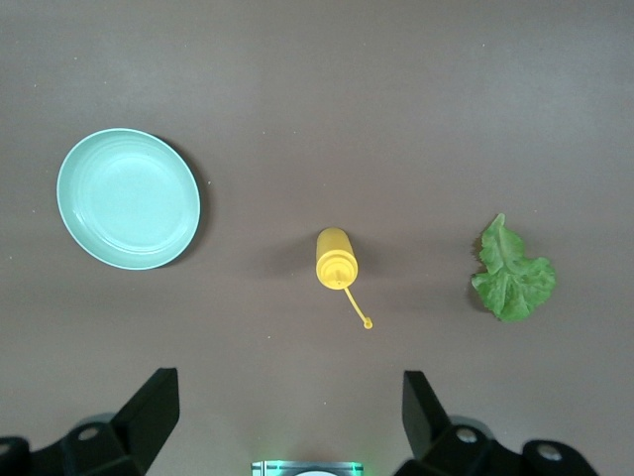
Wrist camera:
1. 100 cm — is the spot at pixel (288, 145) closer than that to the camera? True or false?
true
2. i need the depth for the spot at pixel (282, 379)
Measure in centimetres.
62.9 cm
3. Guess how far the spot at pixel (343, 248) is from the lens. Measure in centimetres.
45.3 cm
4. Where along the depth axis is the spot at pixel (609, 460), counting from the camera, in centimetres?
67.2 cm
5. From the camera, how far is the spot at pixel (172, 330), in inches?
23.9 in
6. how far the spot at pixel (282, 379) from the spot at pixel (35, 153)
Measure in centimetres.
50.0 cm
